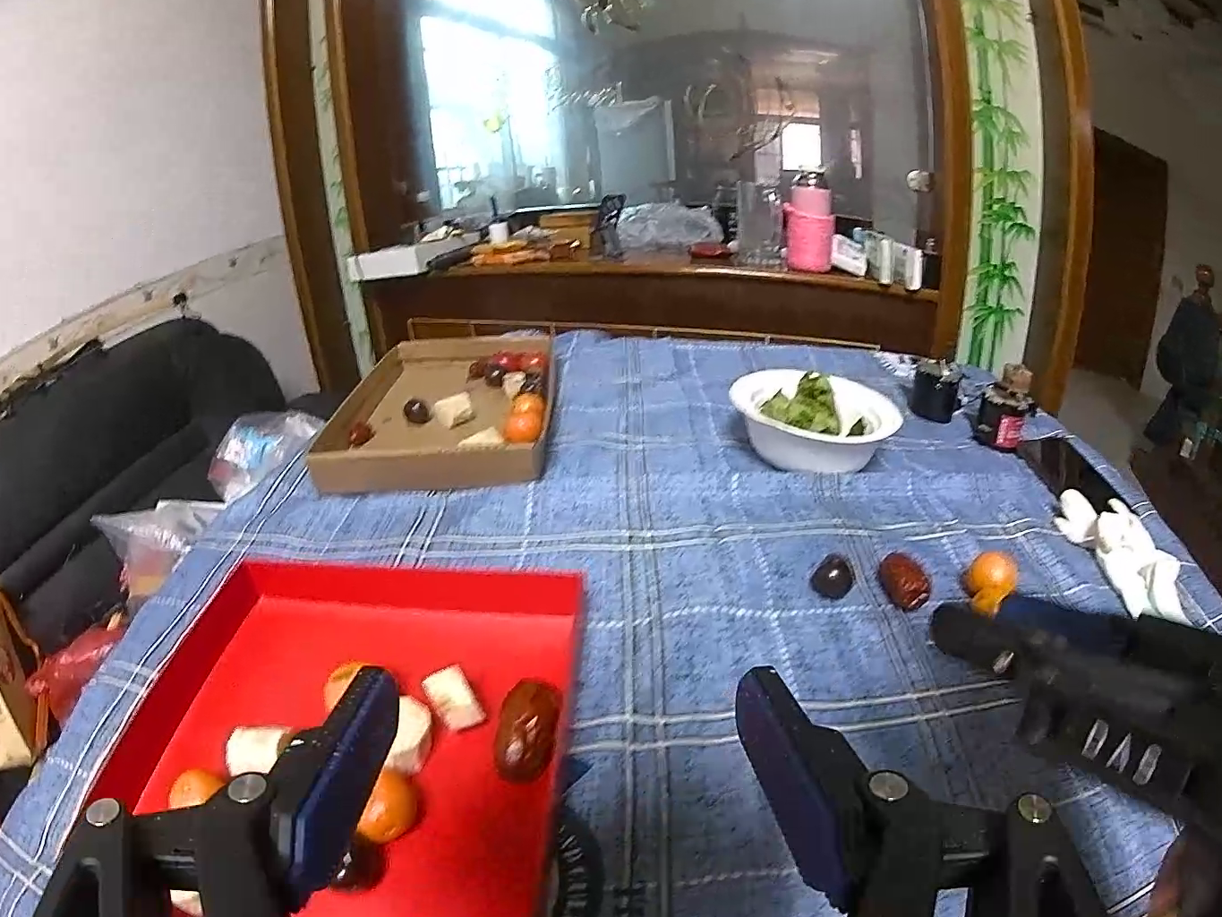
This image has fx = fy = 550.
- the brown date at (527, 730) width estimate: 2.7 centimeters.
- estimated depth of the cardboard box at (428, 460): 42.8 centimeters.
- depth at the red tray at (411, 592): 32.1 centimeters.
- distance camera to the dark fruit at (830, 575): 30.6 centimeters.
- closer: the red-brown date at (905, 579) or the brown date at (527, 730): The brown date.
